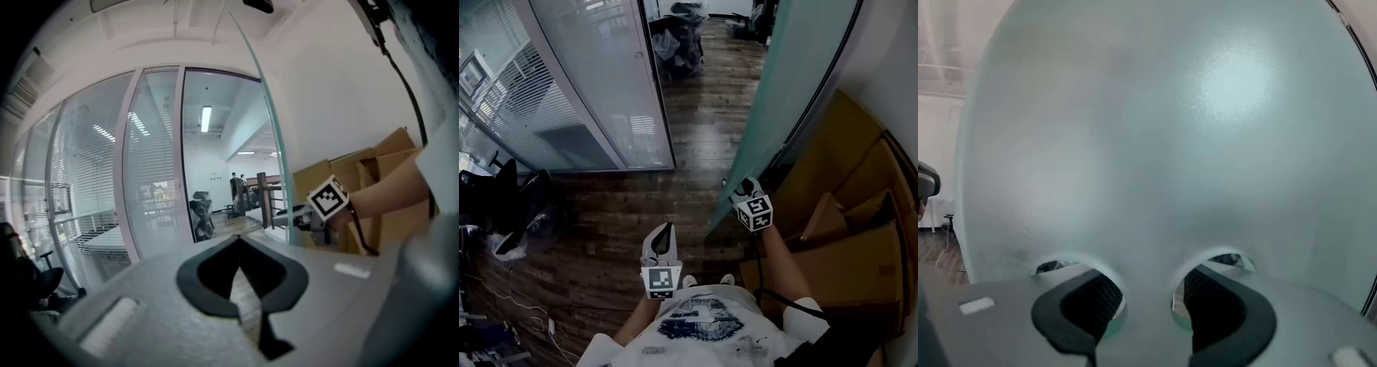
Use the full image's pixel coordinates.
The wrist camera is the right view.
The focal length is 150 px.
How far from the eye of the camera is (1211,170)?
0.090 metres

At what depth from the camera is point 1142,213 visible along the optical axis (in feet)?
0.304

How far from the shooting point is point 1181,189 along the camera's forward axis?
3.63 inches

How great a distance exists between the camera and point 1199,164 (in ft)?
0.296

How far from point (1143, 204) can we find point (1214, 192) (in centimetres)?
4.5

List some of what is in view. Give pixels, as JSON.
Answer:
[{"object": "pane", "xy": [1188, 132]}]

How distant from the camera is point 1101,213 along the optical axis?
9.5 centimetres

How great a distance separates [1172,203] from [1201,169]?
0.089 ft

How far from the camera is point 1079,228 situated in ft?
0.312

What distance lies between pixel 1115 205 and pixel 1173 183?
0.125 feet

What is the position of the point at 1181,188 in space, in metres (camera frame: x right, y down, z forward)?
(0.021, 0.003, 0.092)

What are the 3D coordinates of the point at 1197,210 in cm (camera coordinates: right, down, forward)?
(3.2, 1.7, 9.2)

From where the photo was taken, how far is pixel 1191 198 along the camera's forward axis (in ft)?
0.302

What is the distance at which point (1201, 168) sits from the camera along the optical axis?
0.297 ft
